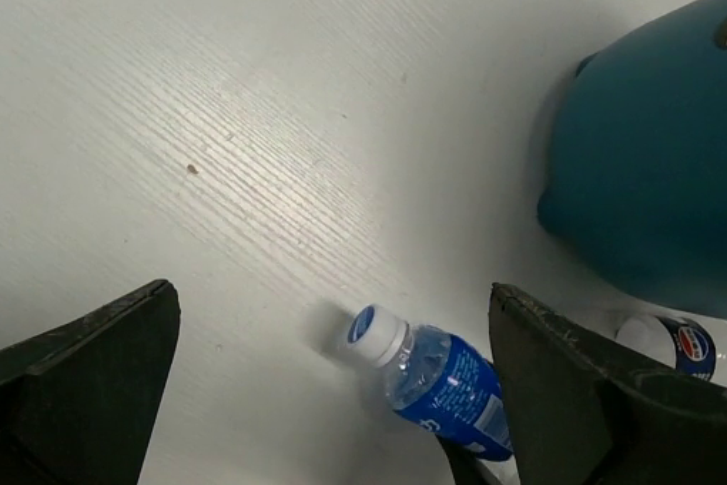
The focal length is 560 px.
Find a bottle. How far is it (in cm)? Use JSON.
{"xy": [439, 384], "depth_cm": 30.7}
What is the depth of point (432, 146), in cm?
38.3
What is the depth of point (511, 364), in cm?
12.6
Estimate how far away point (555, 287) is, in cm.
42.4
